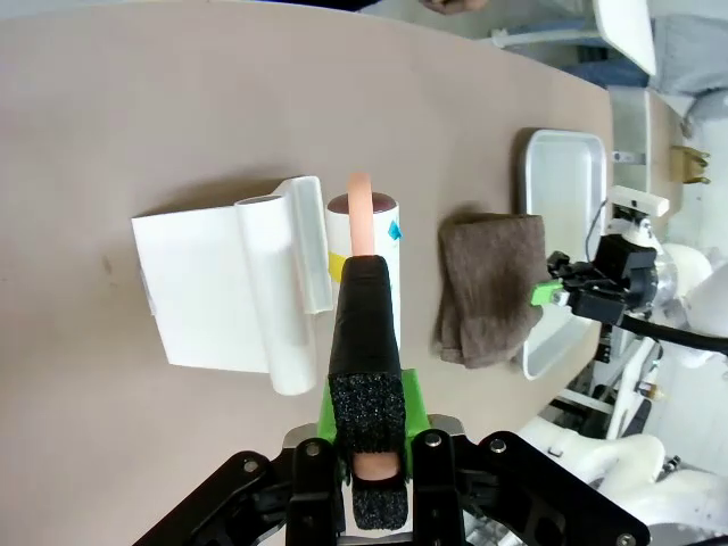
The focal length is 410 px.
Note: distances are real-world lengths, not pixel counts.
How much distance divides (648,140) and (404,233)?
1668mm

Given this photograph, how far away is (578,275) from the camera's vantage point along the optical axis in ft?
1.317

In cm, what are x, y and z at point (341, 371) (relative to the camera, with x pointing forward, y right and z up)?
(10.6, -0.8, -2.0)

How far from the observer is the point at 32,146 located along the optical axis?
171 mm

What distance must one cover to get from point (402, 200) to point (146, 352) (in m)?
0.253

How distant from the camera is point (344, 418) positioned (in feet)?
0.355

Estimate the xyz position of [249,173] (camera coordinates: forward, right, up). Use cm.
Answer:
(27.2, -8.6, 8.5)

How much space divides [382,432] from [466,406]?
450mm

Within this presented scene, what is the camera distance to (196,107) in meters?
0.235

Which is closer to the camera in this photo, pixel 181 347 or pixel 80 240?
pixel 80 240

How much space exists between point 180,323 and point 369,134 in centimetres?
21.5

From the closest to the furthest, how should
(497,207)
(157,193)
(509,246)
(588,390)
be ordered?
(157,193)
(509,246)
(497,207)
(588,390)

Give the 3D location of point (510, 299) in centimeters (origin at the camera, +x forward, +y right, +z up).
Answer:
(39.9, 14.0, -0.5)

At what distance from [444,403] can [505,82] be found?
40.6cm

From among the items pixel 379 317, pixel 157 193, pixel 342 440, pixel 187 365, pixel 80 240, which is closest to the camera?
pixel 342 440

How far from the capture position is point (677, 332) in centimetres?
39.8

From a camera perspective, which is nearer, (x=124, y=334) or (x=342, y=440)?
(x=342, y=440)

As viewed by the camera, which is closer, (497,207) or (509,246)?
(509,246)

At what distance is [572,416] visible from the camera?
2291 millimetres

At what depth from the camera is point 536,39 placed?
104.6 centimetres

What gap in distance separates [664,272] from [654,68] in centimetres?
114.0

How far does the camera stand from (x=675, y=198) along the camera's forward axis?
6.373 ft

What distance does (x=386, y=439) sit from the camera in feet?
0.363
